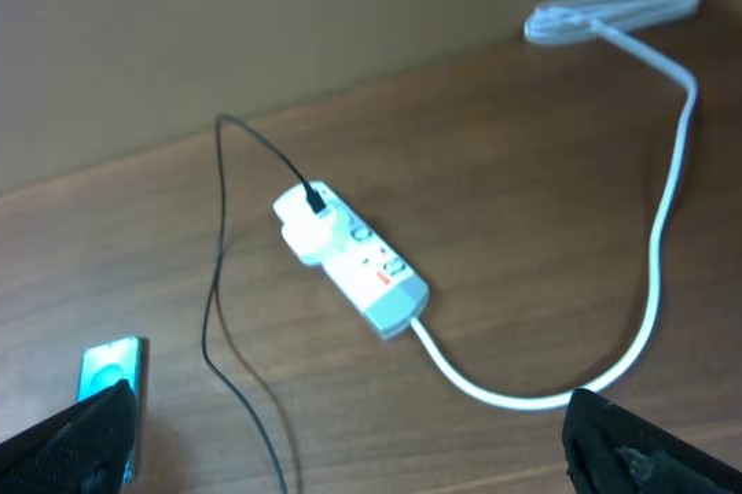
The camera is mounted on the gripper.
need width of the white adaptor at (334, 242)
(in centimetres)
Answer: 6.9 cm
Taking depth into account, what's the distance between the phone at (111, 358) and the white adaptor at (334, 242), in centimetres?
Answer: 27.1 cm
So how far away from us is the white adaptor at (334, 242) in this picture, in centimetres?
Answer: 45.4 cm
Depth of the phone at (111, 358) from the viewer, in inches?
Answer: 18.7 in
